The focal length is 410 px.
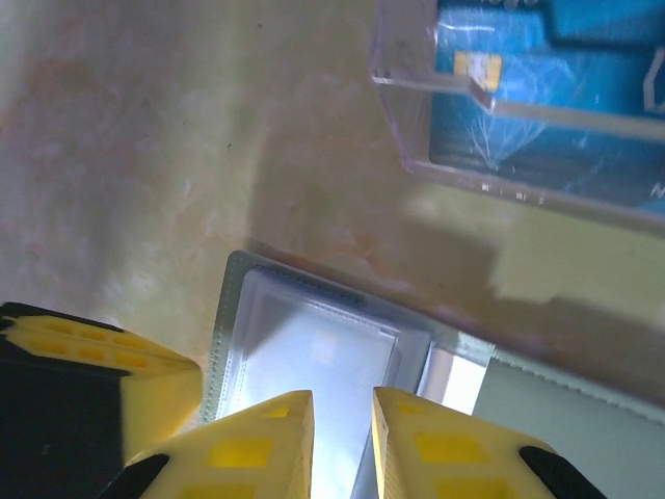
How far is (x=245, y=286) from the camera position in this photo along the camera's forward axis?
15.6 centimetres

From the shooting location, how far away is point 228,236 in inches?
6.65

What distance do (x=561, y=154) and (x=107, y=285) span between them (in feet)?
0.68

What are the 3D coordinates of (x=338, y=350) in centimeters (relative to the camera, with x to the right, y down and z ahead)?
(0.1, 3.3, 13.3)

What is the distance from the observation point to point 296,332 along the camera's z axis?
14.0 centimetres

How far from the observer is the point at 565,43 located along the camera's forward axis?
0.08 m

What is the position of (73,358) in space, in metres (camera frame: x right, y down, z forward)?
(-0.078, 0.032, 0.118)

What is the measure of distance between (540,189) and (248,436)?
0.10m

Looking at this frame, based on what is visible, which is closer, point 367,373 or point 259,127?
point 367,373

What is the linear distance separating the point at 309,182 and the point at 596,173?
91 mm

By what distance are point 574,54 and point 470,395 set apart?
0.09 metres

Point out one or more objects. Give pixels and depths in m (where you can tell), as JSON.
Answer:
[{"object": "blue-teal credit card", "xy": [540, 93], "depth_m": 0.090}, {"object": "clear plastic pocket", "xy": [416, 114]}]

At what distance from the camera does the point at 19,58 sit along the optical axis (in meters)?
0.23

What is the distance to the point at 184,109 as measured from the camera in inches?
6.95

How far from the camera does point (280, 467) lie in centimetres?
6.0

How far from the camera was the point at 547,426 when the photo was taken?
0.366 feet

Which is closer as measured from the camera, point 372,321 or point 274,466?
point 274,466
